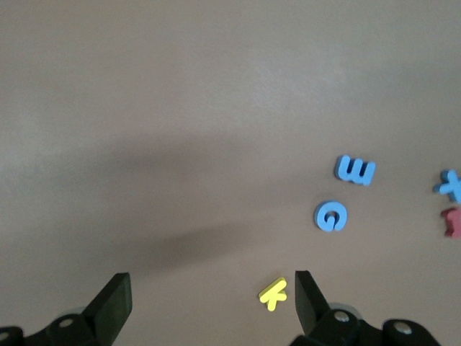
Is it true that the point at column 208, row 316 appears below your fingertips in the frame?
yes

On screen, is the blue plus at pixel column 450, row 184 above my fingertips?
yes

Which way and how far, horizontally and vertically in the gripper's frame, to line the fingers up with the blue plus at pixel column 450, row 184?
right 23.8 centimeters, up 3.4 centimeters

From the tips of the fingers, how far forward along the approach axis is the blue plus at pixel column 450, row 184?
12.5 centimeters

